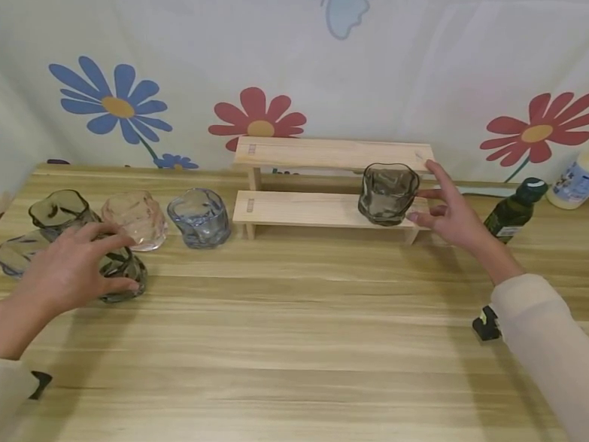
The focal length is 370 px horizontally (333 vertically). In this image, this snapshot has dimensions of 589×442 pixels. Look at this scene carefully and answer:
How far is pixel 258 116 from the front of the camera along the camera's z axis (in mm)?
571

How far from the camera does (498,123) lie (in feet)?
1.826

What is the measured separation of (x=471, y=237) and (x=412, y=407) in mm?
243

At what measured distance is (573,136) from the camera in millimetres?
569

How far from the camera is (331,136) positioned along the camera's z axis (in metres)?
0.608

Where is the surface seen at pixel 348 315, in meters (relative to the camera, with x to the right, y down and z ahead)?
(0.073, 0.142, 0.490)

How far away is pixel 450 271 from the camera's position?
21.54 inches

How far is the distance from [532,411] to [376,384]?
0.186 meters

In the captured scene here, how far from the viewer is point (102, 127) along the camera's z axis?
0.617 metres

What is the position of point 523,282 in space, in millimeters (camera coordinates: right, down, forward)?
(251, 74, 389)

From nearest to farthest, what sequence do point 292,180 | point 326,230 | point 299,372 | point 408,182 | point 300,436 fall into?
point 300,436, point 299,372, point 408,182, point 326,230, point 292,180

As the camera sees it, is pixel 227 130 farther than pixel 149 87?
Yes

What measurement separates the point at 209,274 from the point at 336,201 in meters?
0.225

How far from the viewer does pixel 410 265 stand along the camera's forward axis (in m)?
0.553

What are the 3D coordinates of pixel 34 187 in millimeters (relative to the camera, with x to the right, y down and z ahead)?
(-445, -63, 658)

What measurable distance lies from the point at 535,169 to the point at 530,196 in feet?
0.635

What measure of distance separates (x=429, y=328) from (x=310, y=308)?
0.538 ft

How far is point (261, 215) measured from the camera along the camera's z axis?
55.4 centimetres

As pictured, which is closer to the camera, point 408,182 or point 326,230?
point 408,182

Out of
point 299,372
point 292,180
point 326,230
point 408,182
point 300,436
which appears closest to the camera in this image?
point 300,436

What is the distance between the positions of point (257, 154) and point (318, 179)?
0.512ft

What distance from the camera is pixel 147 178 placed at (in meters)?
0.692
